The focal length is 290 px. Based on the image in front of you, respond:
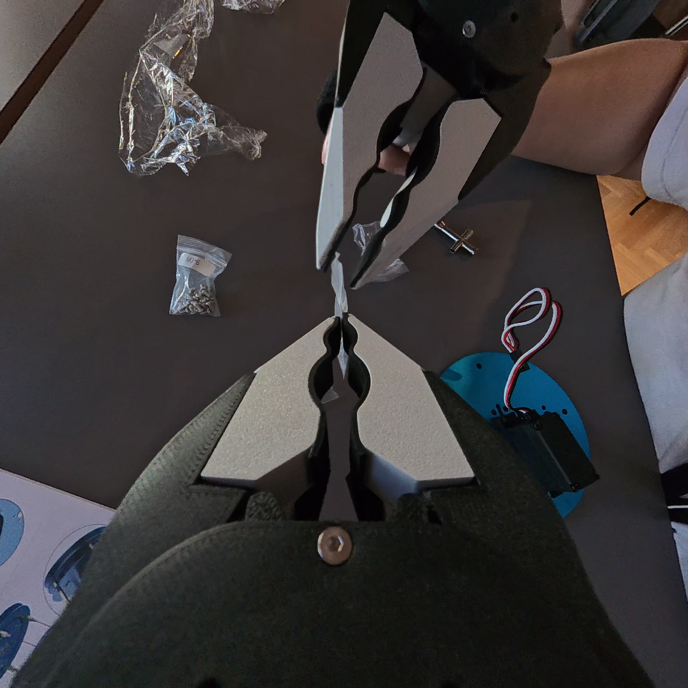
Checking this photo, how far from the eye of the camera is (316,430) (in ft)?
0.249

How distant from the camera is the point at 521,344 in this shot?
0.237m

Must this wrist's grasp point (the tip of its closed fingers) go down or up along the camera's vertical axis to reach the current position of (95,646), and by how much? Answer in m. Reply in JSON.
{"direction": "down", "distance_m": 0.056}

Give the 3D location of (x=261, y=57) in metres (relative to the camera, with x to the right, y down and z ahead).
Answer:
(-0.094, -0.324, 0.327)

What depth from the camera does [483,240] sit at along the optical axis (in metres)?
0.268

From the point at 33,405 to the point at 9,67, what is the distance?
0.372 m

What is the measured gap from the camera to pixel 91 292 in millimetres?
227

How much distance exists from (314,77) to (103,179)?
0.246 metres

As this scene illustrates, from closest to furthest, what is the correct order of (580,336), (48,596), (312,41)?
(48,596), (580,336), (312,41)

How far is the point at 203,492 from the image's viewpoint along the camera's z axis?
0.204 feet

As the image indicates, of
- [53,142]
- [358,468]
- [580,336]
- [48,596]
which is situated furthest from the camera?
[53,142]

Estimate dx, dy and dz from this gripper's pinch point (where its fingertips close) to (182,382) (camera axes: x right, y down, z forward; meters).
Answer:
(-0.116, 0.043, 0.056)

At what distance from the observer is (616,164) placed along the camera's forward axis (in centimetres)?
28.2

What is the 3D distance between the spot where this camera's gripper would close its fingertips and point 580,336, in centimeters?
21.9

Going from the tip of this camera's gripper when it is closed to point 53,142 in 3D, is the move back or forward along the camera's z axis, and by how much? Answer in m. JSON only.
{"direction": "forward", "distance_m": 0.120}

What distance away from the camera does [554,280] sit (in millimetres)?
259

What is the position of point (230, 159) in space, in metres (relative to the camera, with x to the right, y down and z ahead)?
(-0.110, -0.178, 0.279)

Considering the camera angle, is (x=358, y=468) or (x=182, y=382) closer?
(x=358, y=468)

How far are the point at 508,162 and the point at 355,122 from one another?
0.881ft

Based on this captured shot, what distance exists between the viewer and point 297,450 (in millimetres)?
71

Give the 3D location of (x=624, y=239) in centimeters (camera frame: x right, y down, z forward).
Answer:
(166.7, -62.2, 171.4)

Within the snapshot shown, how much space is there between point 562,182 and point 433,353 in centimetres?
24.5

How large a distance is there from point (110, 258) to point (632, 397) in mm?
435

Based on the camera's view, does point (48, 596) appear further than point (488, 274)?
No

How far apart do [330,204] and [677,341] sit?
0.265 metres

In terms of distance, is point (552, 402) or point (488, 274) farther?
point (488, 274)

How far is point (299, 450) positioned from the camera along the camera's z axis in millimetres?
71
